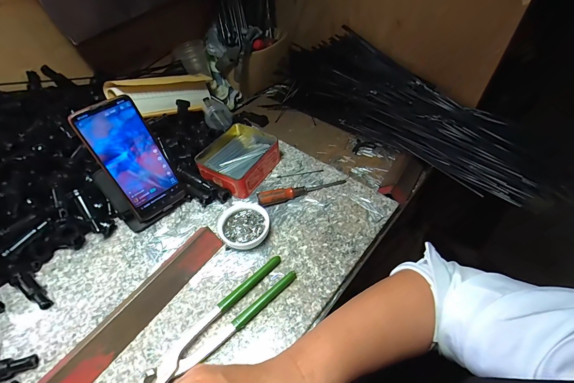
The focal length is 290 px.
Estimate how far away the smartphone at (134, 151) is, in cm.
40.5
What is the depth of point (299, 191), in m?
0.461
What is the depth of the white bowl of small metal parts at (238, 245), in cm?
42.7
